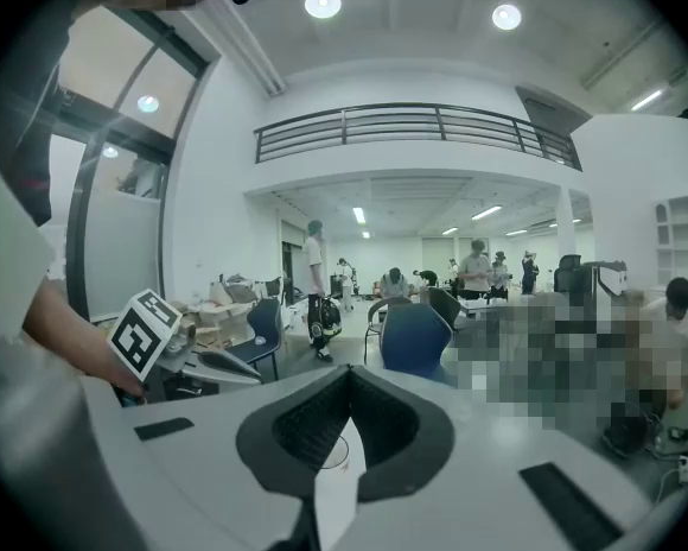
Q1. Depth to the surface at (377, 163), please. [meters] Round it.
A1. 2.4m.

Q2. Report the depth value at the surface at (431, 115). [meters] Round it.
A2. 2.4m.

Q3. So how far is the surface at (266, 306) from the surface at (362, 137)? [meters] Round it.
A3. 3.0m.

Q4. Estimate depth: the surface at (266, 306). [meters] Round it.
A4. 1.8m.

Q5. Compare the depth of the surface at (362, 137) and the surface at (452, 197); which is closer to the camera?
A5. The surface at (362, 137).

